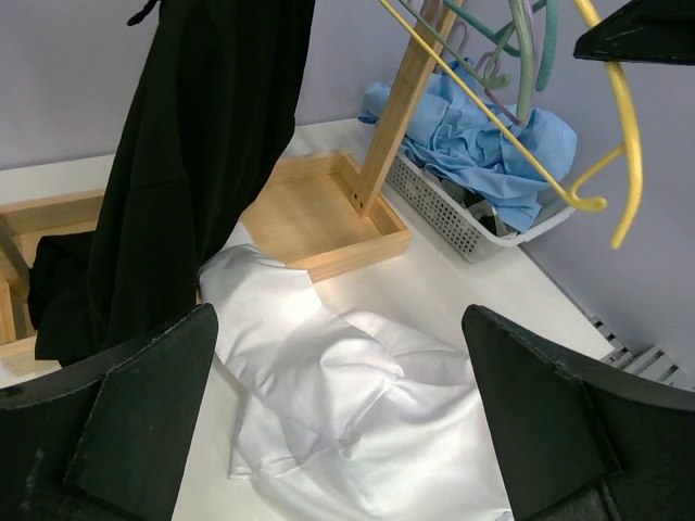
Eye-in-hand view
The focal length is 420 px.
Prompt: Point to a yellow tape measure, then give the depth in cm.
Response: I can't tell, because I don't see any yellow tape measure.

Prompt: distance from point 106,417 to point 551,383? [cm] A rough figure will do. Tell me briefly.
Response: Somewhere around 9 cm.

